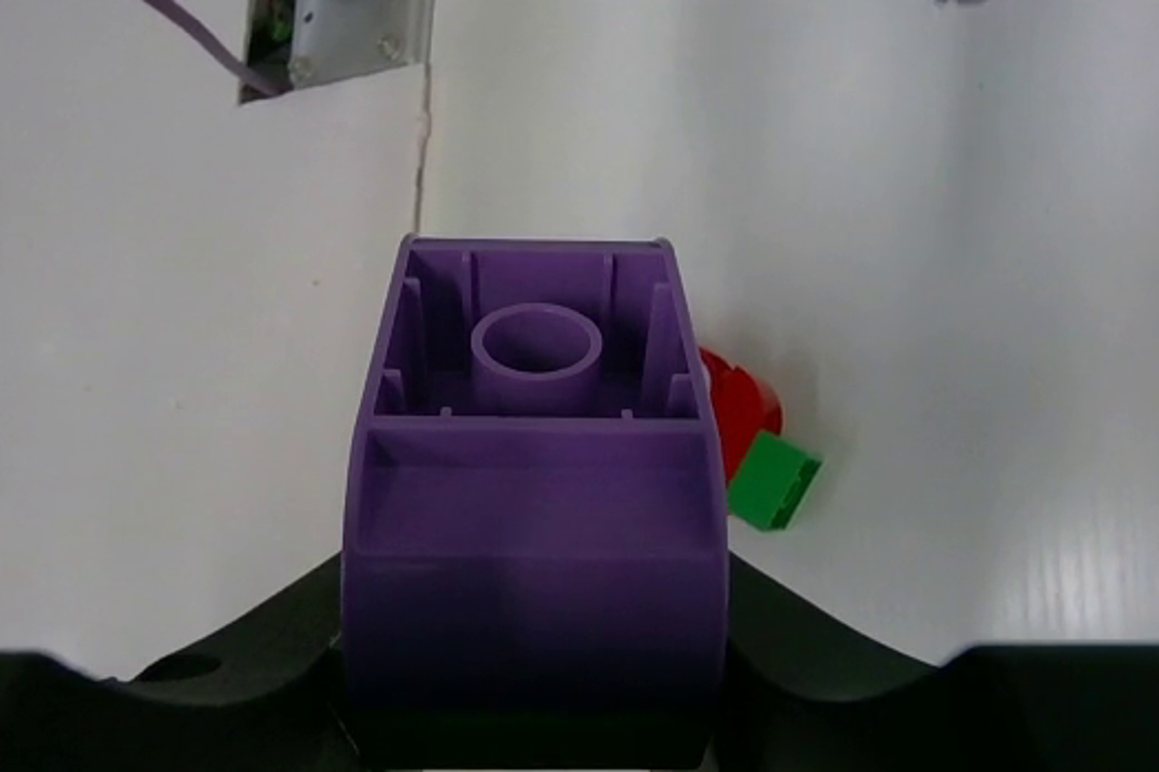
Operator: Pushing the long green lego brick at (770, 483) in a straight line until it touches the purple plastic toy brick at (536, 545): which way does the long green lego brick at (770, 483) travel in the camera's view, right or left?
(A) right (B) left
Robot: B
Operator: To avoid crossing, the arm entering from the image's right edge should take which object, the long green lego brick at (770, 483) or the purple plastic toy brick at (536, 545)?
(A) the purple plastic toy brick (B) the long green lego brick
Robot: B
